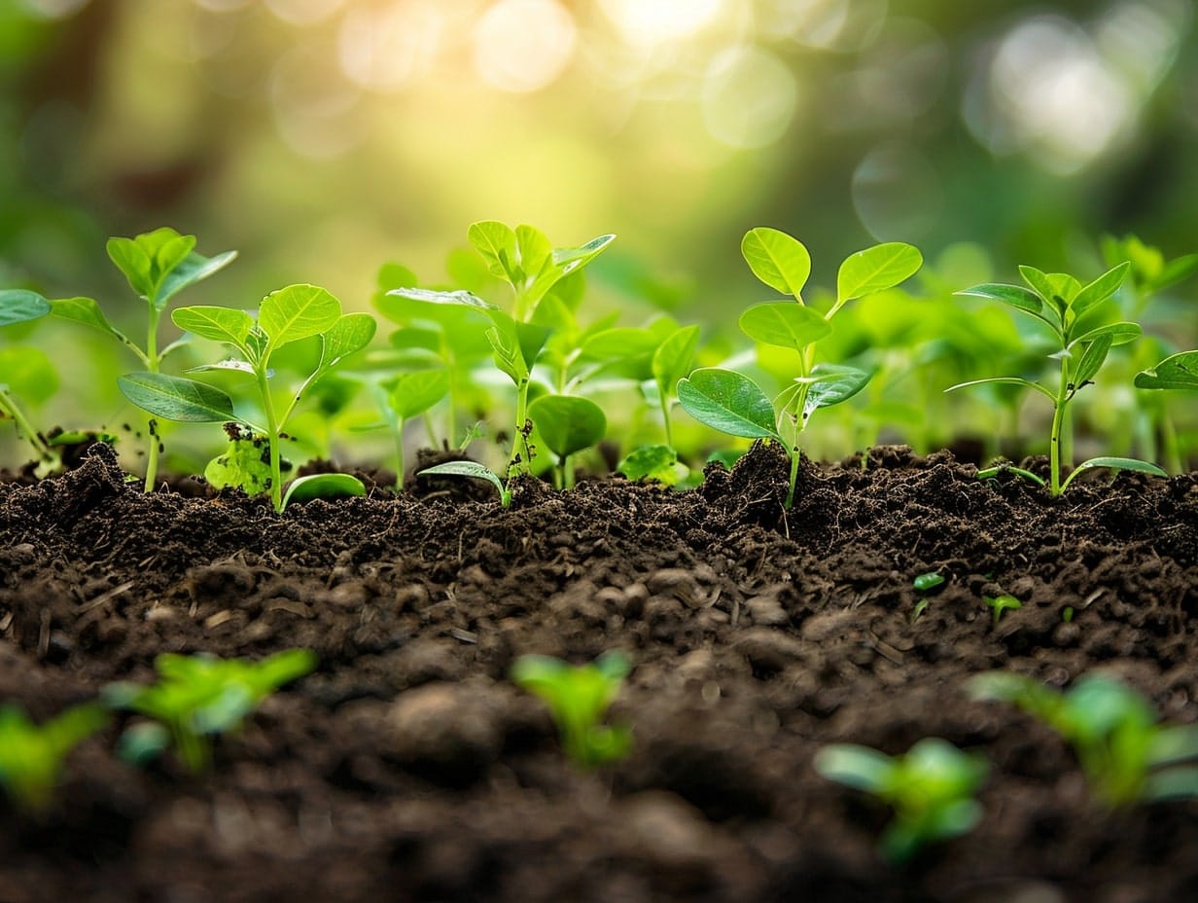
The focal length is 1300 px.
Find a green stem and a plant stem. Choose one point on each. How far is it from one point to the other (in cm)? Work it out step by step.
Green stem: pixel (150, 422), depth: about 36.1 cm
Plant stem: pixel (271, 435), depth: about 33.8 cm
Gap across the image: about 3.9 cm
Depth gap = 36.1 - 33.8 = 2.3 cm
Distance = sqrt(gap across the image^2 + depth gap^2) = sqrt(3.9^2 + 2.3^2) = 4.5 cm
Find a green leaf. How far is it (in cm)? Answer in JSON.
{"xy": [176, 397], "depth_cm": 33.8}
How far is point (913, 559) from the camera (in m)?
0.313
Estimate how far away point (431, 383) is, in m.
0.373
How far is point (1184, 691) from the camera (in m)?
0.266
